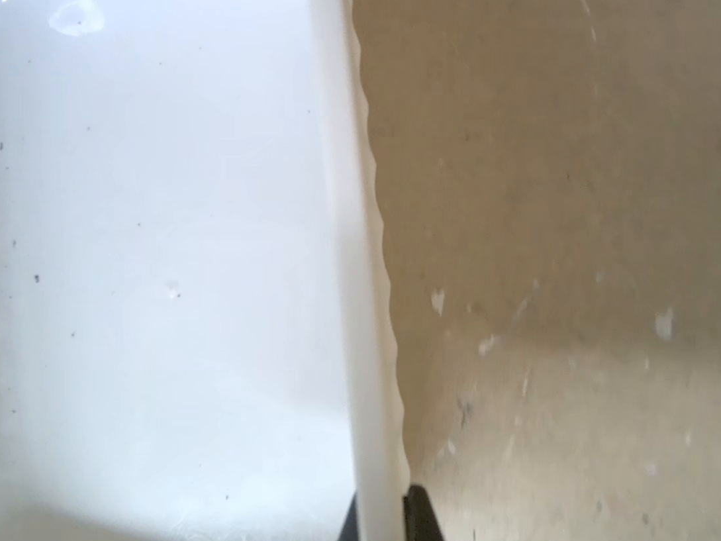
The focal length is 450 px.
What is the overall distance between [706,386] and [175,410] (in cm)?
16.6

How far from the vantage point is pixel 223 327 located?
14.3 centimetres

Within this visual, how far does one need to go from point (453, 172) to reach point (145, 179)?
10.4 cm

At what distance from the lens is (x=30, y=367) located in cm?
15.8

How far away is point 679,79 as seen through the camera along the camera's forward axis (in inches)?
5.31

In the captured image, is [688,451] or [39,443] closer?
[688,451]

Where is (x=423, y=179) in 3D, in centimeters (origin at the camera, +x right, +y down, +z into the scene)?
(2.4, -3.1, 16.2)

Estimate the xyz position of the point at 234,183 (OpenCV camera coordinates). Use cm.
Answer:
(-3.8, -2.5, 14.0)

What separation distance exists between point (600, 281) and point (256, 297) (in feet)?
0.362

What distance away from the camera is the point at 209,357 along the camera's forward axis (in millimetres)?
145

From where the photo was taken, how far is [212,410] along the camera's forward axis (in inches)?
5.71

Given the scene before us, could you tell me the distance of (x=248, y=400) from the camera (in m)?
0.142

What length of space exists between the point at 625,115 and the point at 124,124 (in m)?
0.164

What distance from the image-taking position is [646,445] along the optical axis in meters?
0.136

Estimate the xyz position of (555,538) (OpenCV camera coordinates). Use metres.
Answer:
(0.064, 0.082, 0.145)

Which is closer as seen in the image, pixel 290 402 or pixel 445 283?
pixel 290 402

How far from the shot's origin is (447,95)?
159 mm

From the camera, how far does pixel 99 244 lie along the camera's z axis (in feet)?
0.502

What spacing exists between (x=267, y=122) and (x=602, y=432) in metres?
0.139
